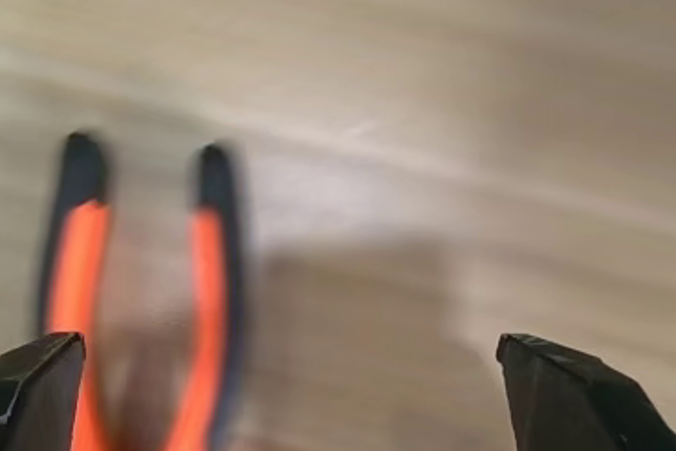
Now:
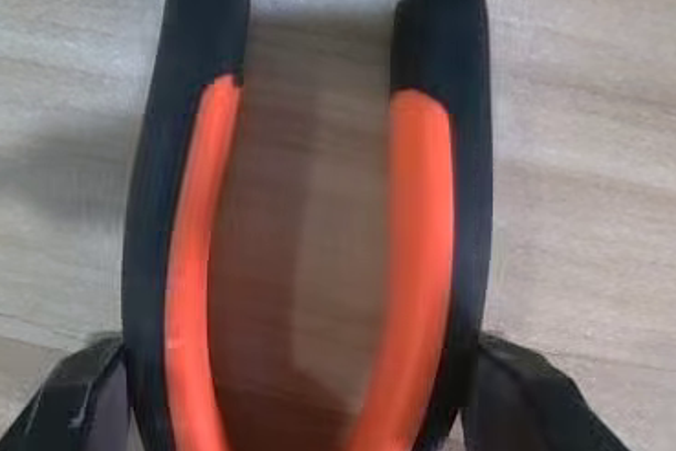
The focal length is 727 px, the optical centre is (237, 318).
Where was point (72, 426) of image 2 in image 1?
on the gripper
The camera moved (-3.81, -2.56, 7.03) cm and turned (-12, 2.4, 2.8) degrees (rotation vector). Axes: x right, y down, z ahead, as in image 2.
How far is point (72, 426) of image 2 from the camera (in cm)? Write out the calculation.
Same point in image 1: it moves with the camera, so can't triangulate
Depth ≈ 9.1 cm
